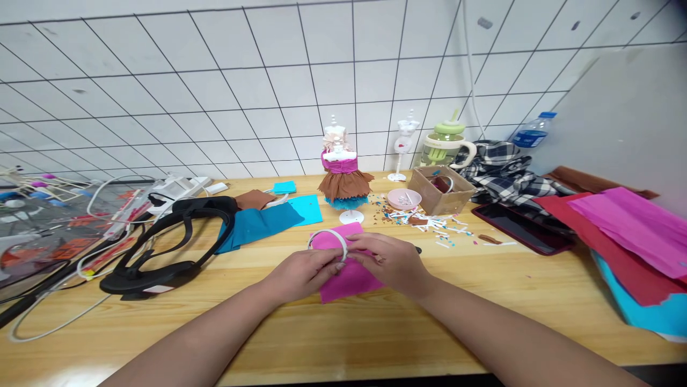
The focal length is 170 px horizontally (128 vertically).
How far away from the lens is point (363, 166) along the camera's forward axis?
140.5 centimetres

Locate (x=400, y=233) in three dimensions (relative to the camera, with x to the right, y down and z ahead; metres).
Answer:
(0.119, 0.114, 0.391)

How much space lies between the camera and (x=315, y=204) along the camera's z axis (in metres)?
0.49

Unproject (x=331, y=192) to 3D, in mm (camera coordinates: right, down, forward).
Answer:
(-33, -9, 307)

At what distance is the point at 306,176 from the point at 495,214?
602 millimetres

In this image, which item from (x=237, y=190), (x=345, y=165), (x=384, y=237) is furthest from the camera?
(x=237, y=190)

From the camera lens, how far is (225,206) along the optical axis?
0.44 metres

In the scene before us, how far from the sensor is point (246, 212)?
17.32 inches

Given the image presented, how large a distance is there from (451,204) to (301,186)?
0.45 metres

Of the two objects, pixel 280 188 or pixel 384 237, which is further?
pixel 280 188

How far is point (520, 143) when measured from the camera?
495 mm

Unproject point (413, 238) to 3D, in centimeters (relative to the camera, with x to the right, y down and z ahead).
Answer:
(14.4, 12.6, 37.6)

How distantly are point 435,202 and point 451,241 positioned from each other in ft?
0.37

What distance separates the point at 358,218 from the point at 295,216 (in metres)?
0.17

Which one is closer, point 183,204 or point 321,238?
point 321,238

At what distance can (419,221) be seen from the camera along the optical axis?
0.40 m

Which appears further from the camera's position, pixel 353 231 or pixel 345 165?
pixel 353 231

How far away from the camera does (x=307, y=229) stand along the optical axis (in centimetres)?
41.5

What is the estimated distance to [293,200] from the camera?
1.657 ft

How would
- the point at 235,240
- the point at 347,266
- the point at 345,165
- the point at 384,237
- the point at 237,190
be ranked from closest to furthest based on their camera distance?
the point at 384,237 < the point at 345,165 < the point at 347,266 < the point at 235,240 < the point at 237,190

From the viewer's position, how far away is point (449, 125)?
436 millimetres

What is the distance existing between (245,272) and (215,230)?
18.9 cm

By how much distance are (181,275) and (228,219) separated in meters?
0.15
